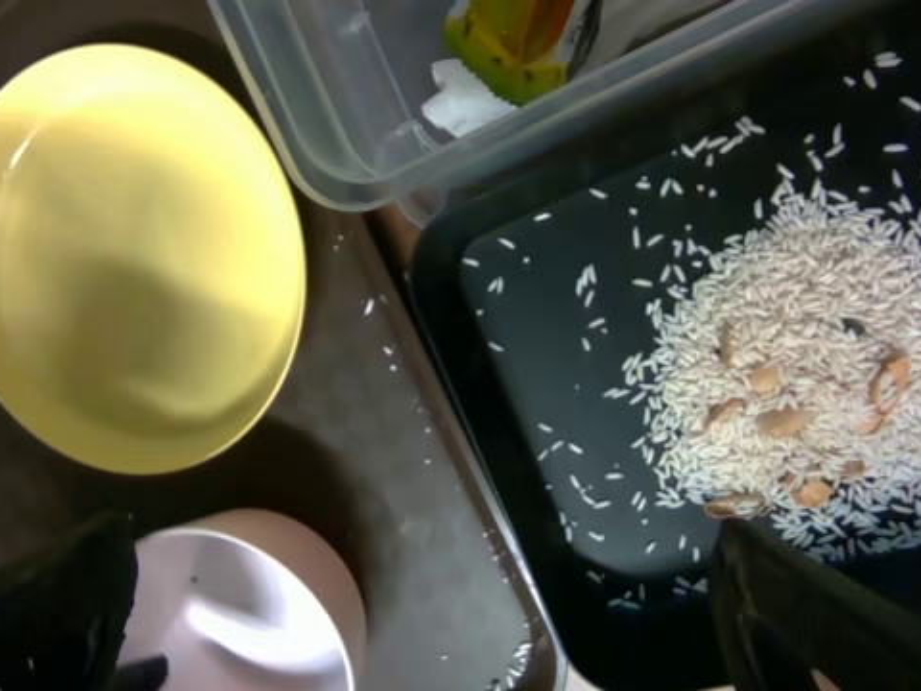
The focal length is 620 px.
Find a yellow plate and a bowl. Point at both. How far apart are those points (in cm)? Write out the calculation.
Yellow plate: pixel (123, 250), depth: about 28.7 cm
Bowl: pixel (248, 613), depth: about 29.2 cm
Offset across the image: about 17.9 cm
Depth offset = 29.2 - 28.7 = 0.5 cm
Distance = sqrt(offset across the image^2 + depth offset^2) = sqrt(17.9^2 + 0.5^2) = 17.9 cm
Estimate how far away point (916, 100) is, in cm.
20.2
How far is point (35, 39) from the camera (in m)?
0.28
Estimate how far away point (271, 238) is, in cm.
26.7
